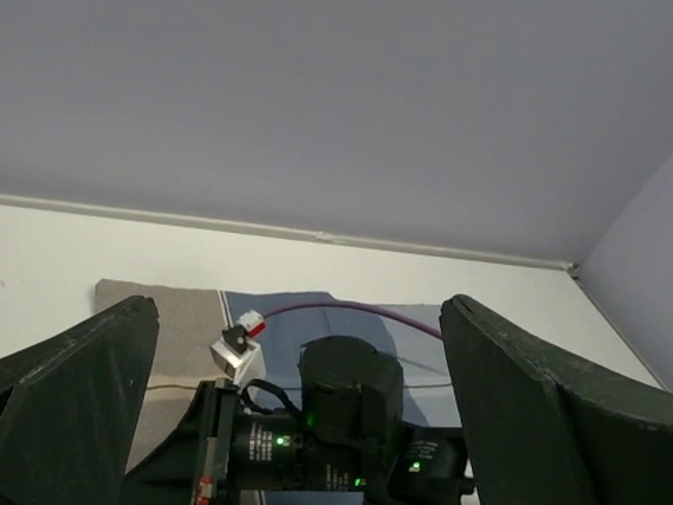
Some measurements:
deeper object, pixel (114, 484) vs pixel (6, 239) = Pixel (6, 239).
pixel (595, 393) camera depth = 78 mm.
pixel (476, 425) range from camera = 120 mm.
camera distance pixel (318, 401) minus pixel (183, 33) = -227 mm.
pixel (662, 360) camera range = 915 mm.
